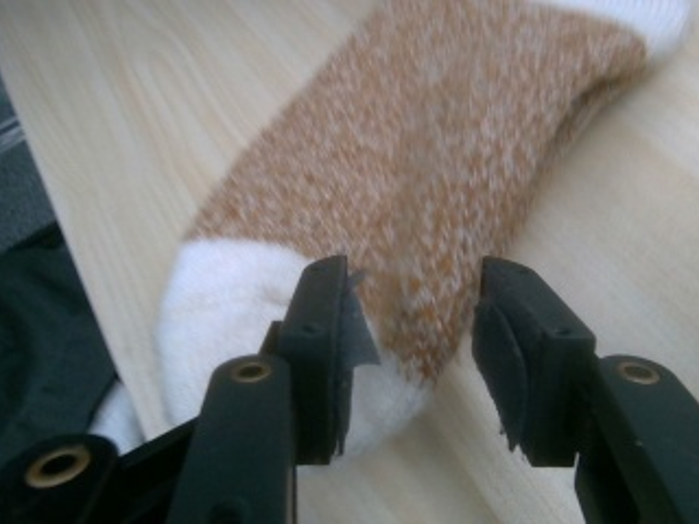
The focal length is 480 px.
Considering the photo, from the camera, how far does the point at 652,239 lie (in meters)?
0.14

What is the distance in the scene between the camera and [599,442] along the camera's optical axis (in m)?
0.06

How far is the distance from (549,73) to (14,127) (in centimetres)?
135.5

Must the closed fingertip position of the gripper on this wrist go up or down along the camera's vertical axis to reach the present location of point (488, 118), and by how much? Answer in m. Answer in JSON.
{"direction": "up", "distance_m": 0.054}

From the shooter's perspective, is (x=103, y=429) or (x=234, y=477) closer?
(x=234, y=477)

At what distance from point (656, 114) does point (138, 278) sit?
192mm

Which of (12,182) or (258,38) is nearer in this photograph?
(258,38)

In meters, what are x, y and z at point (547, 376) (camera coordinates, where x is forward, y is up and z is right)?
(0.071, -0.017, 0.030)

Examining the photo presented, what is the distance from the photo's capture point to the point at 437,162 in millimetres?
152

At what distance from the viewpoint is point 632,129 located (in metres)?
0.16

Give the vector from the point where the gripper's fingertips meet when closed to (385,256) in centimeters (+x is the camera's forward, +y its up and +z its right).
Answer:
(2.8, 0.8, -0.3)

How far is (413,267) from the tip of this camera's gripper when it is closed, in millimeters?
18

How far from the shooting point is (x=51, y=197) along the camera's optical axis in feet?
0.64

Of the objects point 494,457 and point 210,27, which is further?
point 210,27

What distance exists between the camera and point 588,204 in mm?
152

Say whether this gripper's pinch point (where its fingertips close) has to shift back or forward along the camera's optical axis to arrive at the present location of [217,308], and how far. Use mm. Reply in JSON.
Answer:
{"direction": "forward", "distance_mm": 33}

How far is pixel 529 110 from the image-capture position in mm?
153

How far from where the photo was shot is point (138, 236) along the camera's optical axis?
17.9cm

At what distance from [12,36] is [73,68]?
50mm

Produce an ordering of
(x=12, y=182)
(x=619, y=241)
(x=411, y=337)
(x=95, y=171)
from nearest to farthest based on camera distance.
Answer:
(x=411, y=337), (x=619, y=241), (x=95, y=171), (x=12, y=182)

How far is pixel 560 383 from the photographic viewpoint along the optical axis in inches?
2.78

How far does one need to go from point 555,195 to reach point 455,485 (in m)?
0.10

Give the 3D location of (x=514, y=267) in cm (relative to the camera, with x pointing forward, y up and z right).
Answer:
(9.4, -0.1, 3.3)

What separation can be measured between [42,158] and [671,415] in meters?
0.23

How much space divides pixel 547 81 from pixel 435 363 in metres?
0.11

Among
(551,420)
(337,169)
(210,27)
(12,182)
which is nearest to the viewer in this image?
(551,420)

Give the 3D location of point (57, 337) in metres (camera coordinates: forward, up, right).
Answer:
(0.259, -0.040, -0.155)
